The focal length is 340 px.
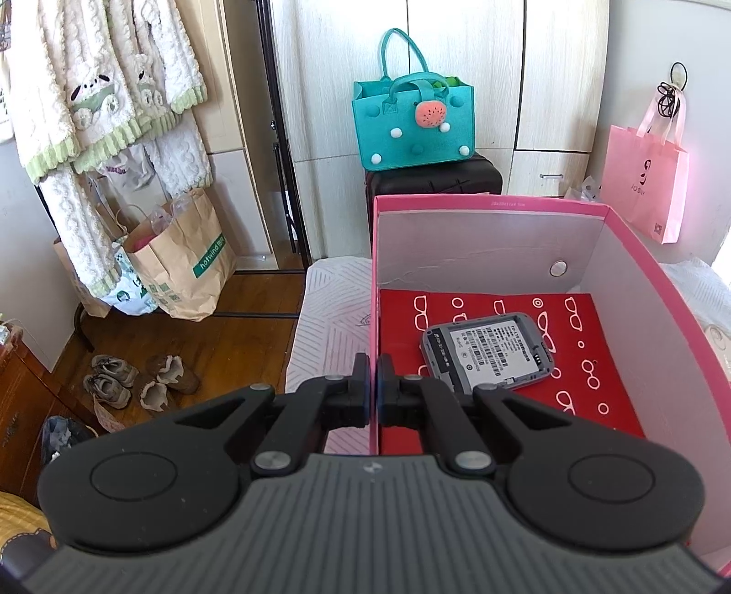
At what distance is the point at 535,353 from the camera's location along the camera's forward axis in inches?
8.80

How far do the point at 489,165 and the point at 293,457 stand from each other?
937 millimetres

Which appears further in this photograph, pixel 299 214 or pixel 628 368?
pixel 299 214

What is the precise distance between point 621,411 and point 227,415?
25.8cm

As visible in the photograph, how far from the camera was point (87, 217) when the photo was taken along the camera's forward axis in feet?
1.86

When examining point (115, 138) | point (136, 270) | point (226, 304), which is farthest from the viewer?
point (226, 304)

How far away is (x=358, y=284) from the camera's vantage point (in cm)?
33.3

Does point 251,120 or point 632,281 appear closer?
point 632,281

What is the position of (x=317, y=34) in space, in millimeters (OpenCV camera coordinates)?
(-134, -650, 707)

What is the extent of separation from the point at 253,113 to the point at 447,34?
2.159ft

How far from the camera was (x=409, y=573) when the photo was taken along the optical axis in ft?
0.12

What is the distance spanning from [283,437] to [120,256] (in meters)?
1.07

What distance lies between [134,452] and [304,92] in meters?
0.95

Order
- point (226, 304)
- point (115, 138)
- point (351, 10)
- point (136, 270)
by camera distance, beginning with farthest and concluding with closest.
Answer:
point (226, 304) > point (136, 270) > point (351, 10) > point (115, 138)

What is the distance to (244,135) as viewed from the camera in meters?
0.97

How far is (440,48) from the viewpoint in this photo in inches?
29.90

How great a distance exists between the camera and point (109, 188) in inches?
39.07

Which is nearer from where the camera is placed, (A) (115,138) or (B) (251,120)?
(A) (115,138)

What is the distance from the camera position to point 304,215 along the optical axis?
1089mm

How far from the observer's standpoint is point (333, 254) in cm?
121.1

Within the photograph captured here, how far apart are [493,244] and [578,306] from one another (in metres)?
0.10

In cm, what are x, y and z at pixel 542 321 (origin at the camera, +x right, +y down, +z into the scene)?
(14.1, 2.9, 25.3)

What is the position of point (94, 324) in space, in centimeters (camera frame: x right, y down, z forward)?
(-119.0, 17.0, 111.8)
